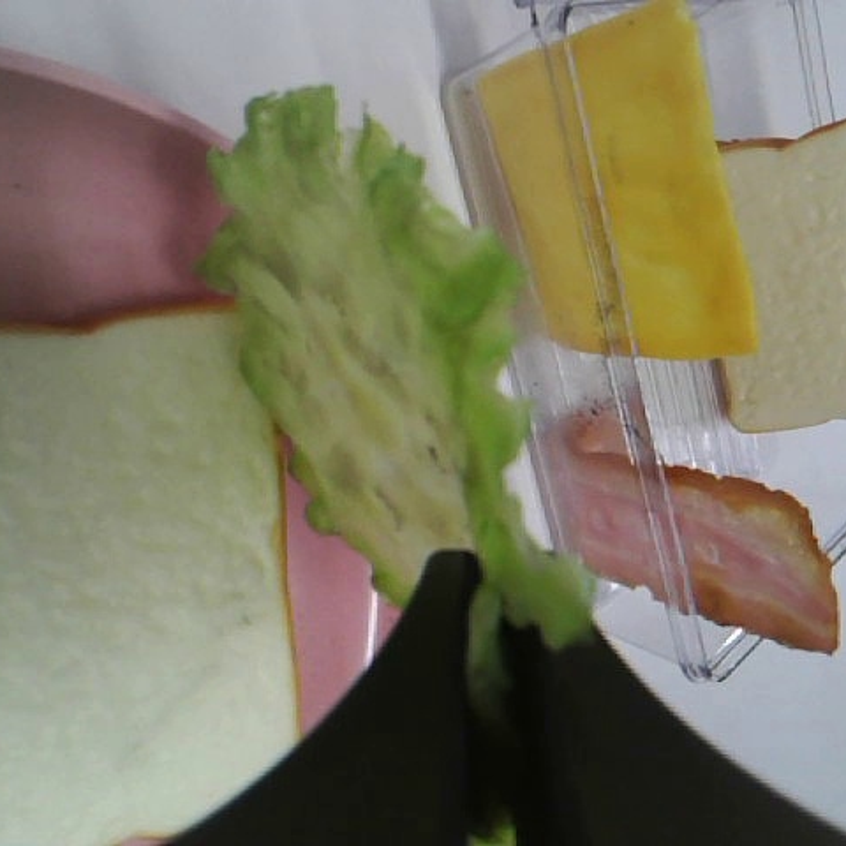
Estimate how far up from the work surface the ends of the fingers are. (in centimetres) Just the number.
10.0

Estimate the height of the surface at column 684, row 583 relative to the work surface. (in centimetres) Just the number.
5.3

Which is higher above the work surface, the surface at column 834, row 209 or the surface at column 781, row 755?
surface at column 834, row 209

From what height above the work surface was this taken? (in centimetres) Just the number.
18.8

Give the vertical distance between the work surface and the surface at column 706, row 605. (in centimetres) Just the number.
5.7

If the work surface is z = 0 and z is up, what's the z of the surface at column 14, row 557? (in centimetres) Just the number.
2.7

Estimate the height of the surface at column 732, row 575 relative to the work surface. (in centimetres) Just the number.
6.9

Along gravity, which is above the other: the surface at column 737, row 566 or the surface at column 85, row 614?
surface at column 737, row 566

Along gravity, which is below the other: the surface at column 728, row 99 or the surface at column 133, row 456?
surface at column 728, row 99

